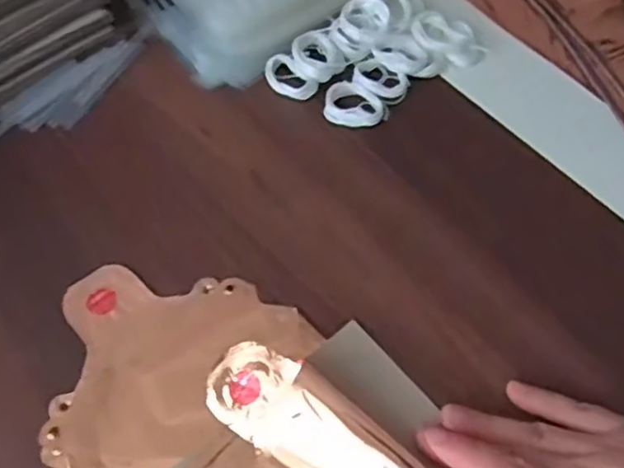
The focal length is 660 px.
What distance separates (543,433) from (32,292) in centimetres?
26.7

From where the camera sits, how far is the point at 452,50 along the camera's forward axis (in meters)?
0.419

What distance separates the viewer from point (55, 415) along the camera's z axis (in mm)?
322

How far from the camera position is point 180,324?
1.127 ft

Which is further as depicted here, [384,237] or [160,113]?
[160,113]

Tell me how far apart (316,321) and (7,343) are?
0.159 meters

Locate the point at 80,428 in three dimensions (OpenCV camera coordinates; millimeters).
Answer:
(-109, 92, 318)

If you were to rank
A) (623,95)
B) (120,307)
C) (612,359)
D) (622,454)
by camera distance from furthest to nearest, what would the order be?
1. (623,95)
2. (120,307)
3. (612,359)
4. (622,454)

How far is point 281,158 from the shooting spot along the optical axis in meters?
0.395

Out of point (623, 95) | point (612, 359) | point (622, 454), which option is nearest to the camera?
point (622, 454)

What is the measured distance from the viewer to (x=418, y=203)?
373 millimetres

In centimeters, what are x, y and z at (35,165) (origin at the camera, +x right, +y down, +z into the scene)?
(-16.7, -4.2, 40.8)

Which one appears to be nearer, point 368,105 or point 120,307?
point 120,307

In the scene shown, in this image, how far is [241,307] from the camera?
34.5 cm

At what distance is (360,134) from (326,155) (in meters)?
0.025

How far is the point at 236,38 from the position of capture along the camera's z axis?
0.416 metres

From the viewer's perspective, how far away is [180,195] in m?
0.389

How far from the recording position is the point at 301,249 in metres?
0.364

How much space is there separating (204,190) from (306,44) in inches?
4.75

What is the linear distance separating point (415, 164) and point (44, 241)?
0.214 metres

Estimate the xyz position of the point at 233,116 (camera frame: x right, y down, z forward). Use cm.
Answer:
(-4.9, -7.3, 41.5)

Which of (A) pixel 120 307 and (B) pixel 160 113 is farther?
(B) pixel 160 113

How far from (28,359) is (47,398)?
0.083 ft
